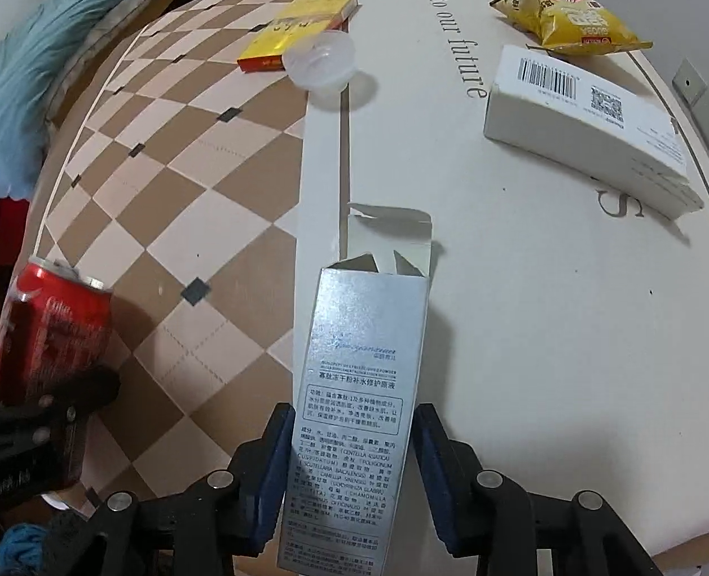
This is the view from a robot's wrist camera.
The depth at the spot at (396, 30) is 20 centimeters.
The distance from the camera to the spot at (126, 118) is 23 centimeters.
The camera is separated from the spot at (342, 502) by 9 centimeters.
